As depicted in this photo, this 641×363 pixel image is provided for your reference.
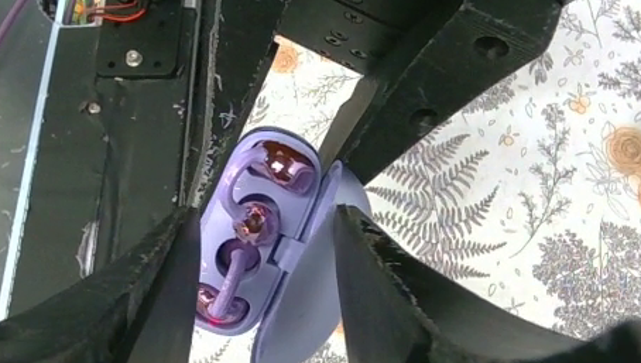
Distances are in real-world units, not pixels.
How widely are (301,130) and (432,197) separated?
11.5 centimetres

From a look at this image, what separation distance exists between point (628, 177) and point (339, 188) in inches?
15.10

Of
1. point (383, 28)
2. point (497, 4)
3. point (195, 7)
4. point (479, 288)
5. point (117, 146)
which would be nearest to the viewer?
point (497, 4)

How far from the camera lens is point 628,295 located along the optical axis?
455 mm

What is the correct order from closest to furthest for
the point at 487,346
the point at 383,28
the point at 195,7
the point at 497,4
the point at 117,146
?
the point at 487,346 → the point at 497,4 → the point at 383,28 → the point at 117,146 → the point at 195,7

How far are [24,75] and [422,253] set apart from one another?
365 millimetres

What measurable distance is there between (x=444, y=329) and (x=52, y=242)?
1.454ft

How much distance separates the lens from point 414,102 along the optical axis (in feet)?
0.552

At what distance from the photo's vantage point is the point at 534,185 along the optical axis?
1.575 feet

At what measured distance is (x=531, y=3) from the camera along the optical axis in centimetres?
14.1

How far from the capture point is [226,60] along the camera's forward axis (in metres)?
0.171

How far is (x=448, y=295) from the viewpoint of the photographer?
0.091 meters

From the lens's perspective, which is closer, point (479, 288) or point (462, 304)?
point (462, 304)

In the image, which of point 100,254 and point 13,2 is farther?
point 13,2

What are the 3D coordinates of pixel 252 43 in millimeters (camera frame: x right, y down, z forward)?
(-19, -38, 163)

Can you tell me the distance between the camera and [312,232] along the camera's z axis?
17.4 centimetres

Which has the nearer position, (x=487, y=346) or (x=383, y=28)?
(x=487, y=346)

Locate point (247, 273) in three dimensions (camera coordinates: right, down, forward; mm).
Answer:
(-21, 26, 177)

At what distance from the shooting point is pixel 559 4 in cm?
14.5

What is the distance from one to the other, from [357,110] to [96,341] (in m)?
0.128

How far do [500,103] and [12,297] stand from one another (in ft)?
1.342

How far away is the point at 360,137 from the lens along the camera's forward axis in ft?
0.601

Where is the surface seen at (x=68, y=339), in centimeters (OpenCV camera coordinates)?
(-2.9, 1.8, 6.9)
